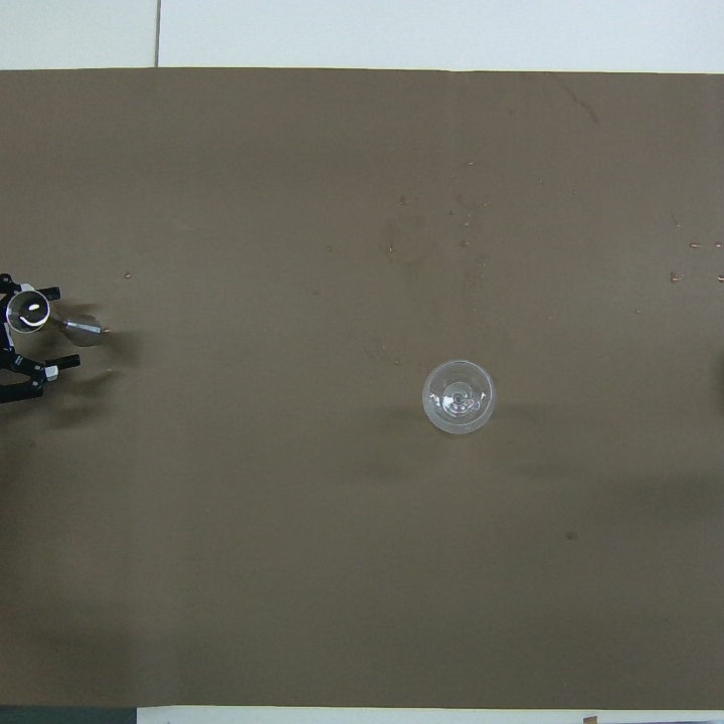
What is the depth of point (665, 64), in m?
0.91
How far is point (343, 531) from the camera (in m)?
0.84
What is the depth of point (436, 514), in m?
0.84
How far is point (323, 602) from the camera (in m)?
0.82
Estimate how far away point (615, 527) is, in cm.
83.8
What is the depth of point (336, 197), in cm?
88.2
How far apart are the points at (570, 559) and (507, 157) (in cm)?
51.0
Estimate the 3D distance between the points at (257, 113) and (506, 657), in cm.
74.4
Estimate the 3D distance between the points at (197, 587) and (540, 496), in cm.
42.5
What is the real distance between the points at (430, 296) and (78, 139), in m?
0.50
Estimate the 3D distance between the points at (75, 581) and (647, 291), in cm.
77.9
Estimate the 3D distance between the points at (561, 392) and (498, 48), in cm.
46.1
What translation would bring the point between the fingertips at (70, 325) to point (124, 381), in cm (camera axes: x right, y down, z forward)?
4.9, 6.8, 3.0
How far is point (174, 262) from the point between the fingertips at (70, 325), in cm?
14.2
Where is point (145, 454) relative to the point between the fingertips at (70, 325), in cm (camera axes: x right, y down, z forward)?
7.9, 15.6, 2.1
